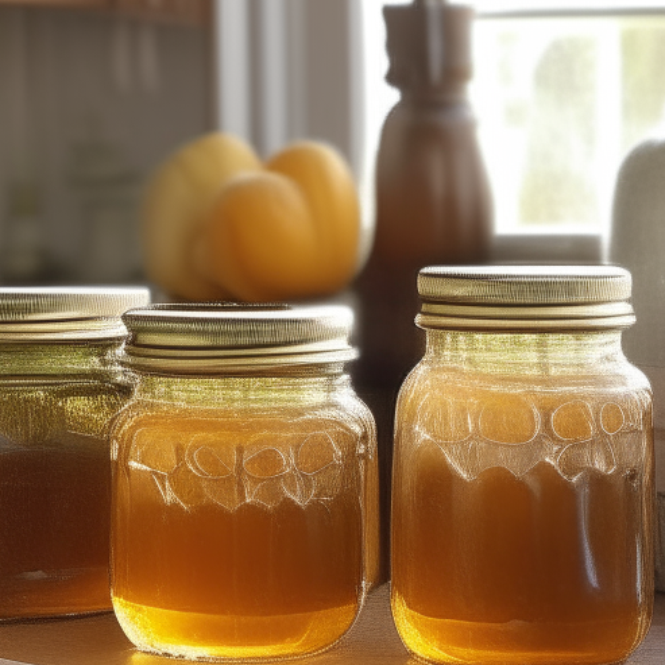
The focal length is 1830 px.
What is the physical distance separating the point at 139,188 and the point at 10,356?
97 cm

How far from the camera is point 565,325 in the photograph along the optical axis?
74cm

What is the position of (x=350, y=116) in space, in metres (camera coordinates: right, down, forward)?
(0.02, -0.19, 1.61)

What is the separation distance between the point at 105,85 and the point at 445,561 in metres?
1.14

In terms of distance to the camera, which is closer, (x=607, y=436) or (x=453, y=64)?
(x=607, y=436)

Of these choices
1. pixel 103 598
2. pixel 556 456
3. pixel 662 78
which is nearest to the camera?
pixel 556 456

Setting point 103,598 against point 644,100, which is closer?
point 103,598

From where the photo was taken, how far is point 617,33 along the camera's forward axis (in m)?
1.43

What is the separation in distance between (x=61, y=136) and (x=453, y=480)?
46.1 inches

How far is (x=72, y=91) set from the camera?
183 cm

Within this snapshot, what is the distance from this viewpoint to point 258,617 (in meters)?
0.75

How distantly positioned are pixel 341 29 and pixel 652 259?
709 mm

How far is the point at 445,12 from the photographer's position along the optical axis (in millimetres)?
1029

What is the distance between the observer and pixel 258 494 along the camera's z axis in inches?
29.3

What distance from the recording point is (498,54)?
58.9 inches

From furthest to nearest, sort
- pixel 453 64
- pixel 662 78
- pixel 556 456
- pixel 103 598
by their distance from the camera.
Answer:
pixel 662 78
pixel 453 64
pixel 103 598
pixel 556 456

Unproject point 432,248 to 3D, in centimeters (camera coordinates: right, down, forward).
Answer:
(6, -5, 104)

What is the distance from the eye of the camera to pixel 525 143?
4.87 ft

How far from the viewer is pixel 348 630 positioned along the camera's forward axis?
0.82m

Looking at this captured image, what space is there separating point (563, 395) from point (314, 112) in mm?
923

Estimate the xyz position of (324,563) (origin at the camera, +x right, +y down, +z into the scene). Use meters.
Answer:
(0.00, 0.09, 0.76)

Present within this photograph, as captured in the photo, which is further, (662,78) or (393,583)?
(662,78)

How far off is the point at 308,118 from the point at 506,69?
8.7 inches
